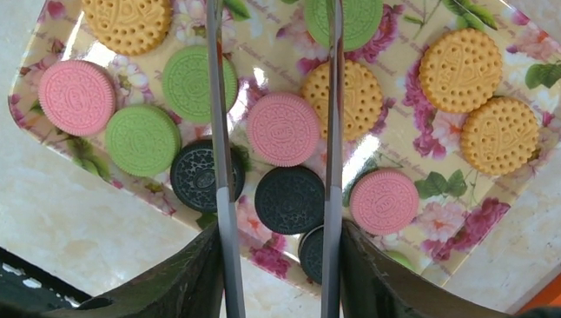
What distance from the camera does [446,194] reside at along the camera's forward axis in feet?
0.812

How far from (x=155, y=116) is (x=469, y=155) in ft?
0.636

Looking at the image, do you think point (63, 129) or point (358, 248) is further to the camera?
point (63, 129)

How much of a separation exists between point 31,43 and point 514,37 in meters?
0.278

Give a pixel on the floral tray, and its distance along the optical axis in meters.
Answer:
[455,223], 0.253 meters

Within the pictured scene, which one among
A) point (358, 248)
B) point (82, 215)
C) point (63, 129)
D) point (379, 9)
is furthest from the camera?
point (82, 215)

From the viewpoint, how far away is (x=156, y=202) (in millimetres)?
239

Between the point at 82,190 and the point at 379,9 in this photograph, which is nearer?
the point at 379,9

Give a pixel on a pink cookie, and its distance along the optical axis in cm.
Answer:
[283,129], 22.2 cm

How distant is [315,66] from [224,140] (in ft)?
0.348

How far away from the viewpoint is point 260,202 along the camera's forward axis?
23.5 cm

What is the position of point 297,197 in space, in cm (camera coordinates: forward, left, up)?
(23.4, -1.1, -2.4)

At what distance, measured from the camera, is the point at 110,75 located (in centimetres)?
23.2

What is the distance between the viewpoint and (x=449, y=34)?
0.703ft

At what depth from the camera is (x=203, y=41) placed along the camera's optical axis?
22.4 centimetres

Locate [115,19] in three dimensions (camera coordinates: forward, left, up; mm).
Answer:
(214, 91, 77)

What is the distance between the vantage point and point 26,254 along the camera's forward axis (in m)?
0.264

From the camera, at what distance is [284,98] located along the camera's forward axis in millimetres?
215
